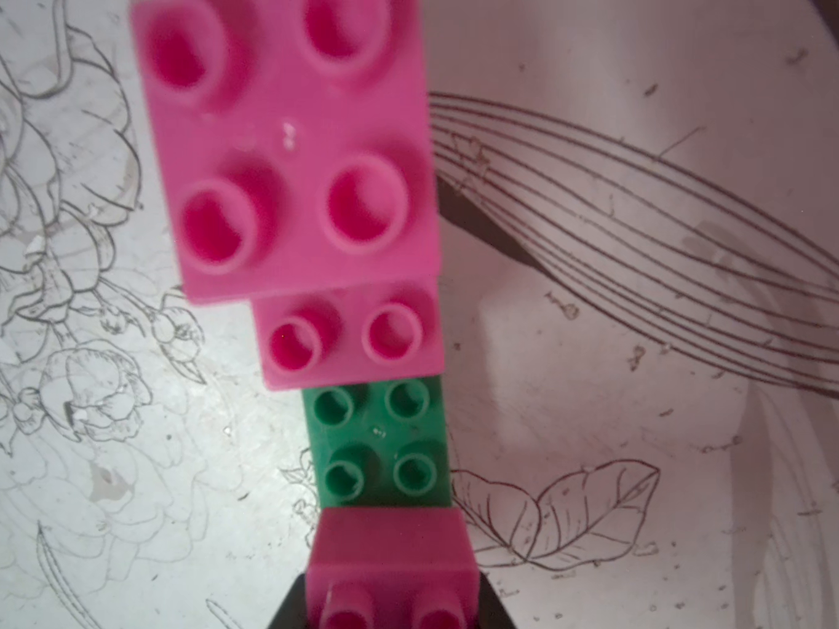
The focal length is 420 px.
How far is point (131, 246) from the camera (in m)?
0.11
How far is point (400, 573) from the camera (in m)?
0.07
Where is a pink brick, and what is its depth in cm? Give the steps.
Pixel: (393, 575)
Endpoints: (306, 580), (479, 580)
Apparent size = 479 - 306 = 173 px
Real size ≈ 3.1 cm
Distance from the camera = focal length * real size / apparent size = 420 * 3.1 / 173 = 7.5 cm
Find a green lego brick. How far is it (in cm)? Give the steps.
Pixel: (377, 426)
Endpoints: (312, 454), (445, 440)
Apparent size = sqrt((445 - 312)^2 + (454 - 440)^2) = 134 px
Real size ≈ 2.9 cm
Distance from the camera = focal length * real size / apparent size = 420 * 2.9 / 134 = 9.1 cm
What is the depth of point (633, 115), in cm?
9.5
